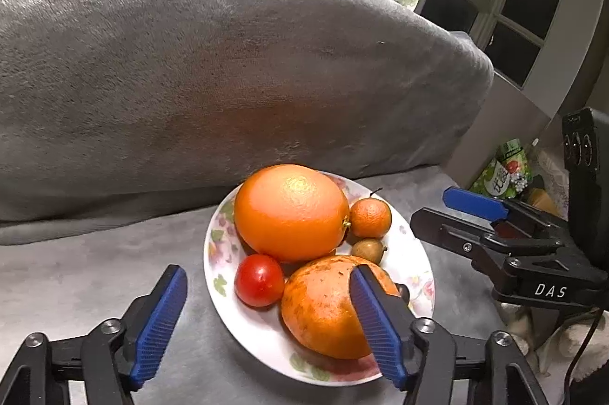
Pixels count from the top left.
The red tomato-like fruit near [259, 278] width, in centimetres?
2.9

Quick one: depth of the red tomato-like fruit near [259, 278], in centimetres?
15.6

